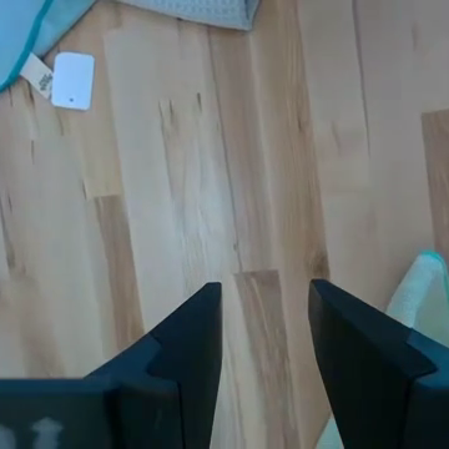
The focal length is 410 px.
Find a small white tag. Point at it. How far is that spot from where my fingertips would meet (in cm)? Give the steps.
Where the fingertips would meet: at (263, 299), depth ≈ 11.0 cm
Small white tag: at (74, 70), depth ≈ 37.0 cm
Forward = object depth − fingertip depth = 37.0 − 11.0 = 26.0 cm
Right of the fingertips ≈ -15.0 cm
Down from the fingertips ≈ -16.5 cm
Distance = √(forward² + right² + down²) = √(26.0² + (-15.0)² + (-16.5)²) = 34.3 cm
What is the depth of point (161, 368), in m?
0.061
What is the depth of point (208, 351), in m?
0.080
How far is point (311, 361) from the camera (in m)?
0.356
